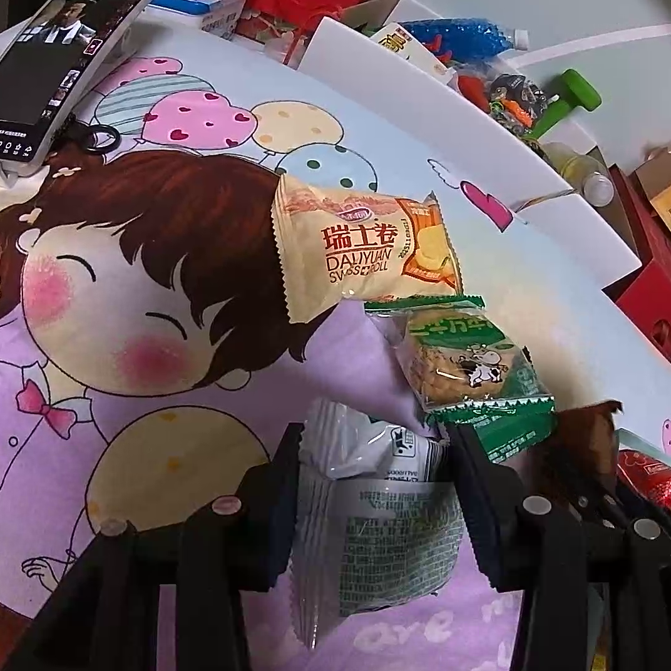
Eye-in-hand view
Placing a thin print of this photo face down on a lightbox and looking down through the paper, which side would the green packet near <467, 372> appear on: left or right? Left.
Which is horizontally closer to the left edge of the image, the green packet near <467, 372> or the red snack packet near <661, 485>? The green packet.
